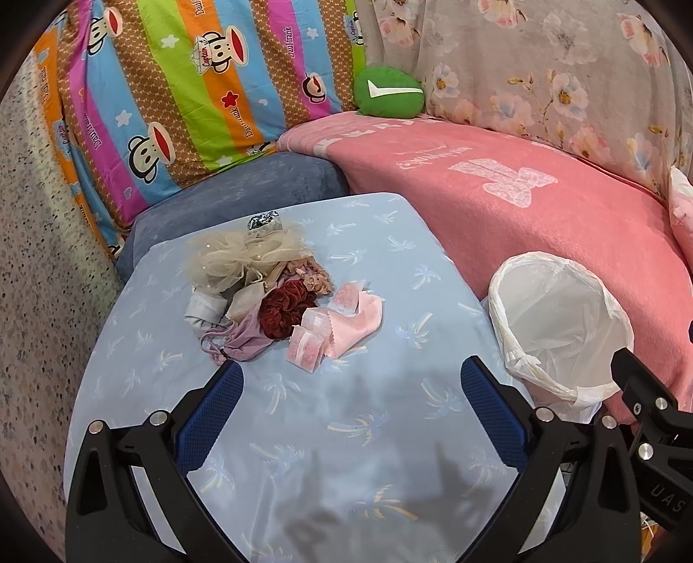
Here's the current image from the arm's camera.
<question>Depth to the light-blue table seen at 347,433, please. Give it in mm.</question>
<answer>224 millimeters, roughly.</answer>
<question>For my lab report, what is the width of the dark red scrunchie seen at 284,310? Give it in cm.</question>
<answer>Looks like 5.1 centimeters.</answer>
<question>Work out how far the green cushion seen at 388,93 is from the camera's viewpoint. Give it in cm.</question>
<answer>It's roughly 103.5 centimeters from the lens.</answer>
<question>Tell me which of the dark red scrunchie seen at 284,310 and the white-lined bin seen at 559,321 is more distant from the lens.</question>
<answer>The white-lined bin is the farther one.</answer>
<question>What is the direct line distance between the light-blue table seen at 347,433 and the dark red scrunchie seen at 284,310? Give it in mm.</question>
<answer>That's roughly 153 millimeters.</answer>
